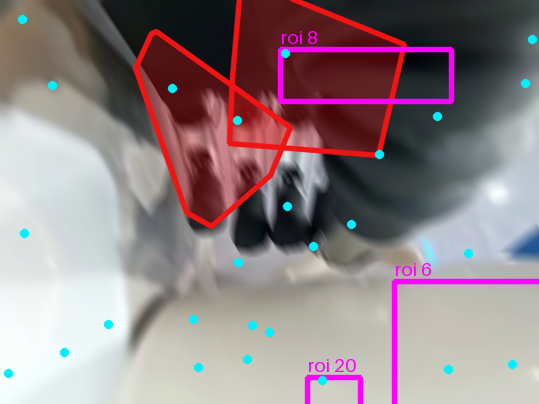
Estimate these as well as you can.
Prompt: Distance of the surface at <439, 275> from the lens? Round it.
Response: 9 centimetres.

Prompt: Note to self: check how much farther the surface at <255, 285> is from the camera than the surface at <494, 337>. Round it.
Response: 3 centimetres.

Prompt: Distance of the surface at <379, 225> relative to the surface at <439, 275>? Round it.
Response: 4 centimetres.

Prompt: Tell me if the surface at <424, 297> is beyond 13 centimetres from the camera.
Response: No.

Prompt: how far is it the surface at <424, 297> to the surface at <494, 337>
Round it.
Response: 2 centimetres.

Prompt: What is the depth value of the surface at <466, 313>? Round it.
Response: 8 centimetres.

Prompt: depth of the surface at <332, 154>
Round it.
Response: 7 centimetres.

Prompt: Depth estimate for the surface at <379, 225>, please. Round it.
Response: 7 centimetres.

